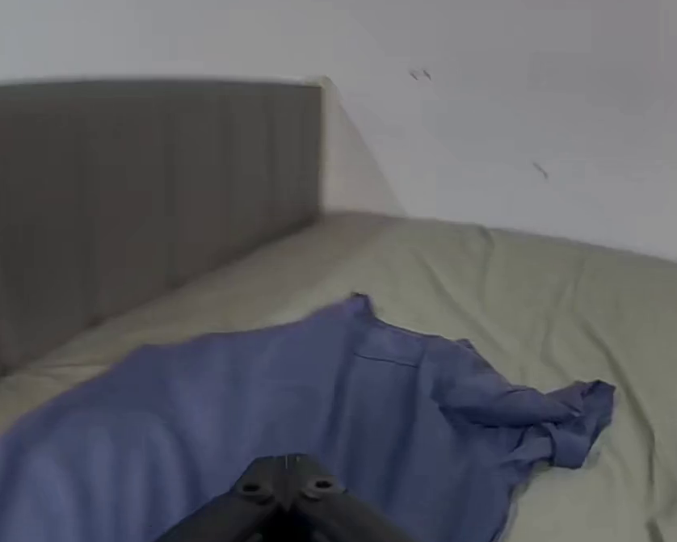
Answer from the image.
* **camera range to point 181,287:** 756 mm.
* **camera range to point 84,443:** 344 mm.
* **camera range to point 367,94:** 1216 mm.
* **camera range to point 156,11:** 1356 mm.
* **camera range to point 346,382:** 481 mm.
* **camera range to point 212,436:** 386 mm.
